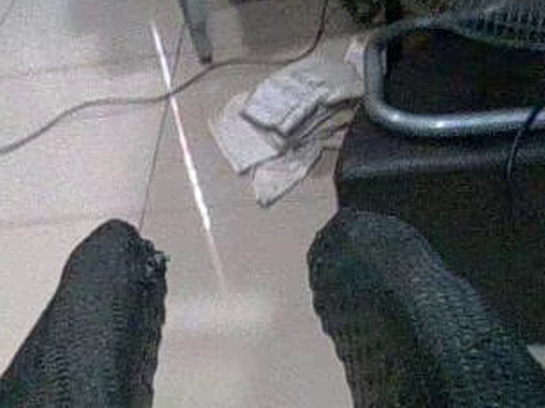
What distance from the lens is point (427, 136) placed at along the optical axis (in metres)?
0.787

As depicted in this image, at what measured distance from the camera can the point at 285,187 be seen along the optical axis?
122.7 cm

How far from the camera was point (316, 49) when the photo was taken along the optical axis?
1.526 meters

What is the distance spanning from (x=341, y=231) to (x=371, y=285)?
19 mm

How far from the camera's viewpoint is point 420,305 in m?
0.073

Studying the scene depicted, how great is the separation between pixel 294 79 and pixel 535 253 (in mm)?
591

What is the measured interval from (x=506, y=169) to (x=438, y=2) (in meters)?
0.179

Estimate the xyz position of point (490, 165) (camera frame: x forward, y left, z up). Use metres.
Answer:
(0.763, -0.215, 0.039)

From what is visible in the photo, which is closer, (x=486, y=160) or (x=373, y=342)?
(x=373, y=342)

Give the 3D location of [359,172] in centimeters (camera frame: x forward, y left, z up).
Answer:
(78.6, -8.9, 3.3)

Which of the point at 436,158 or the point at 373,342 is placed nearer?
the point at 373,342

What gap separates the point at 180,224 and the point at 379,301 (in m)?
1.140

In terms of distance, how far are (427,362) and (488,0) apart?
0.717 m

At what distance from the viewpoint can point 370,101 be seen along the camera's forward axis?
814 mm

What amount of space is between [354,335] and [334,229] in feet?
0.067

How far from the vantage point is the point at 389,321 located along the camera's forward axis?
2.95 inches

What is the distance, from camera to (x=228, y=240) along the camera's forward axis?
1161 mm

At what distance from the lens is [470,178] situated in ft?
2.536

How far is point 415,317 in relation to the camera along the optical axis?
72 millimetres

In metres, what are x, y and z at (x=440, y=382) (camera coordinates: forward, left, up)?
(0.066, -0.014, -0.016)
